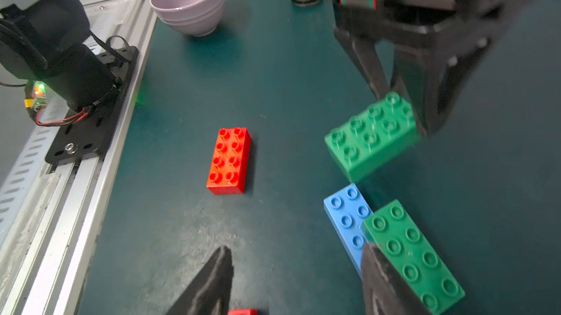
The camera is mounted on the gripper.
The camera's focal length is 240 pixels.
<question>What side-to-side motion aligns the claw with the green lego brick at pixel [389, 228]?</question>
<answer>For the green lego brick at pixel [389, 228]: 76 millimetres right.</answer>
